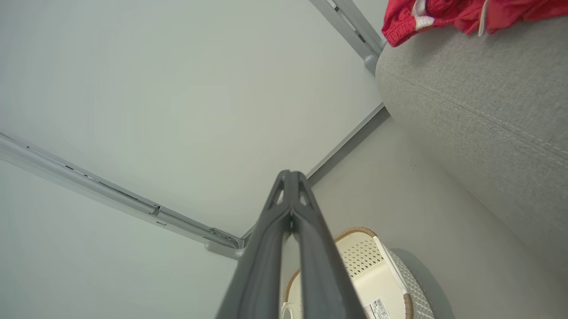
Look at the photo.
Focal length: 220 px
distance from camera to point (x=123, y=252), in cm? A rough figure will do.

~70 centimetres.

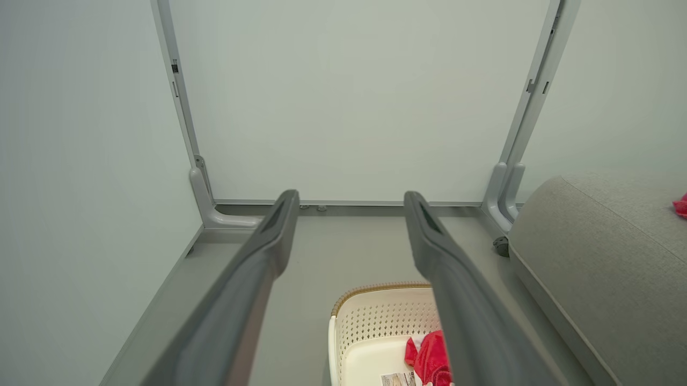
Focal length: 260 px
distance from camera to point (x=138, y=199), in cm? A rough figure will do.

~49 centimetres.

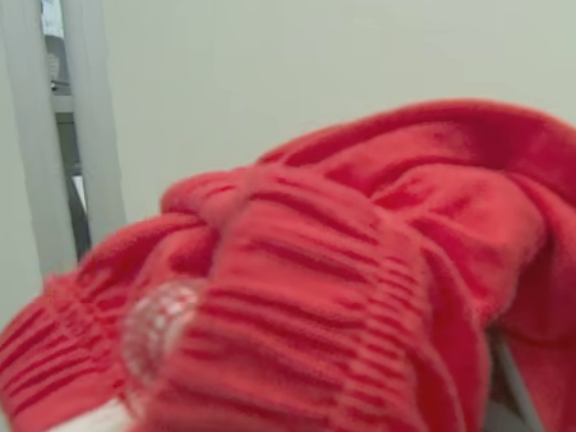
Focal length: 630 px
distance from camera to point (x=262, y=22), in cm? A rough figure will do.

~75 centimetres.

